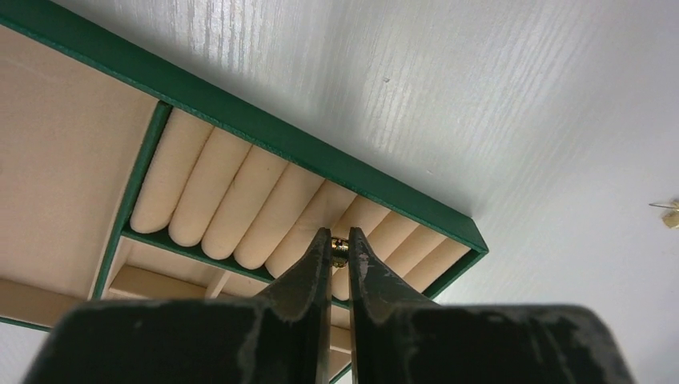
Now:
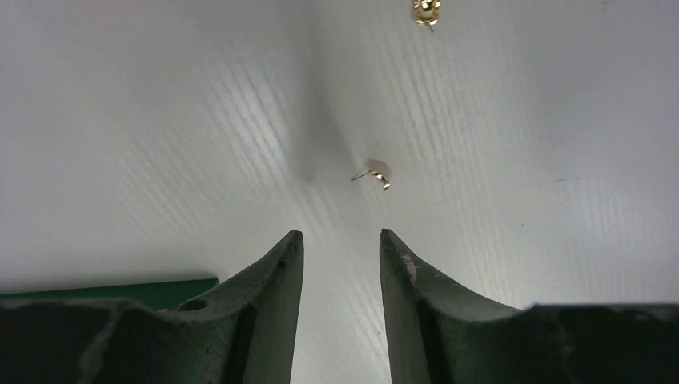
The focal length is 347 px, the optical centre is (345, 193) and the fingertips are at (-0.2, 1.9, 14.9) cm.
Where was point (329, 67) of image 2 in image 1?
out of view
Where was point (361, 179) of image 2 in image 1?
[657, 208]
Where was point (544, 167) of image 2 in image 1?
out of view
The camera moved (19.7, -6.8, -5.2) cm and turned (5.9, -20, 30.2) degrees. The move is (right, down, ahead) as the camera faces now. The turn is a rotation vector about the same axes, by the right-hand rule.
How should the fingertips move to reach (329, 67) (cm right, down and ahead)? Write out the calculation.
In image 1: out of view, so can't triangulate
Depth ≈ 14.4 cm
Right of the camera = (x − centre x) × depth ÷ focal length = (329 − 345) × 14.4 ÷ 347 = -0.7 cm
Down from the camera = (y − centre y) × depth ÷ focal length = (67 − 193) × 14.4 ÷ 347 = -5.2 cm
Offset = (right, down, depth) − fingertips = (-0.7, -5.2, 14.4) − (-0.2, 1.9, 14.9) = (-0.5, -7.1, -0.5) cm
If I closed now, would that point be between the fingertips? no
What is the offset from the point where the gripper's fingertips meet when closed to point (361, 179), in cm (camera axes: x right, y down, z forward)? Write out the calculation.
In image 1: (657, 208)
Lens distortion: small
Without the rotation = (657, 208) rotated by (-5.9, 20, -30.2) degrees = (923, -25)
Parallax in x = 923 − 361 = 562 px
Pixels from centre = 923 − 345 = 578 px
Depth = (focal length × move right − pixels from centre × move ahead) ÷ parallax = (347 × 19.7 − 578 × (-5.2)) ÷ 562 = (6835.9 − (-3005.6)) ÷ 562 = 9841.5 ÷ 562 = 17.5 cm
Right of the camera = (x − centre x) × depth ÷ focal length = (361 − 345) × 17.5 ÷ 347 = 0.8 cm
Down from the camera = (y − centre y) × depth ÷ focal length = (179 − 193) × 17.5 ÷ 347 = -0.7 cm
Offset = (right, down, depth) − fingertips = (0.8, -0.7, 17.5) − (-0.2, 1.9, 14.9) = (1.0, -2.6, 2.6) cm
If I closed now, would that point be between the fingertips? no
